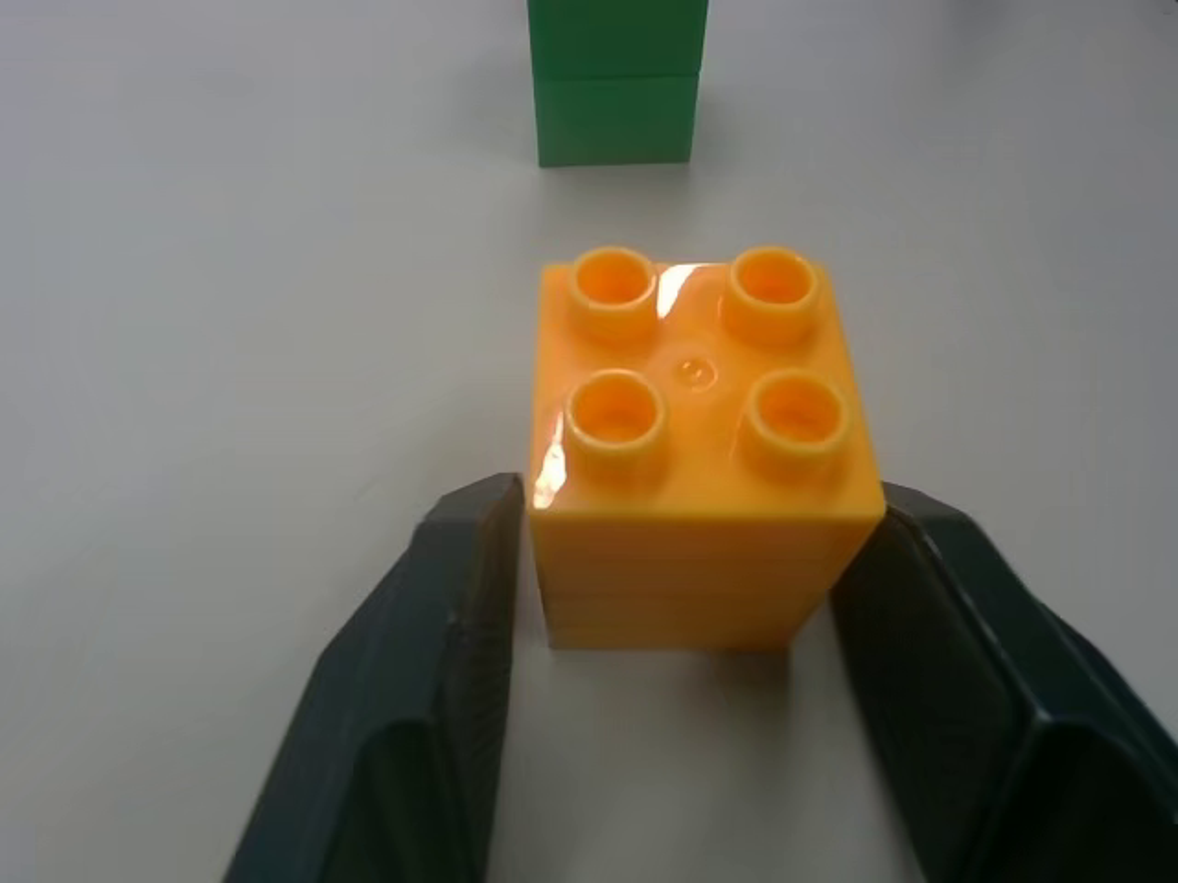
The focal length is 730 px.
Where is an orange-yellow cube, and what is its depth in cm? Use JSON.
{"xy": [705, 495], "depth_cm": 6.9}
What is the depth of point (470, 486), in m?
0.10
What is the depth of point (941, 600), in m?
0.07
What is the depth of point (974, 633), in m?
0.07
